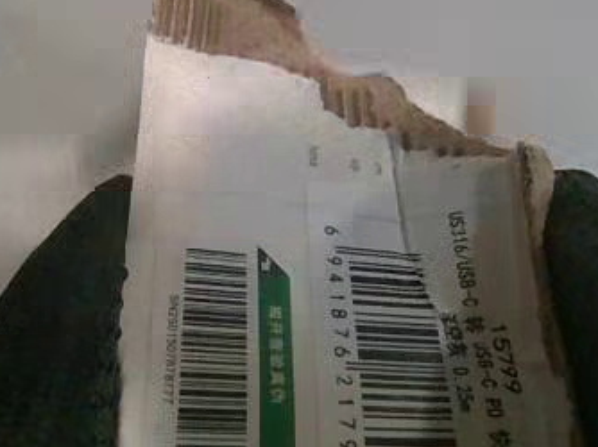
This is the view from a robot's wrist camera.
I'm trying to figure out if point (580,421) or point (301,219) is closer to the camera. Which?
point (580,421)
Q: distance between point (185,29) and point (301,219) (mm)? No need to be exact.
38
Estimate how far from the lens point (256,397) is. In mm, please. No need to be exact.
81
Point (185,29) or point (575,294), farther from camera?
point (185,29)
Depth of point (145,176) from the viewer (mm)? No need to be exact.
100
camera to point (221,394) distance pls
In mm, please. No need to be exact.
80
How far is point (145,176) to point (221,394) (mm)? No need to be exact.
34
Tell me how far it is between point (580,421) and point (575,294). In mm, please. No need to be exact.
13
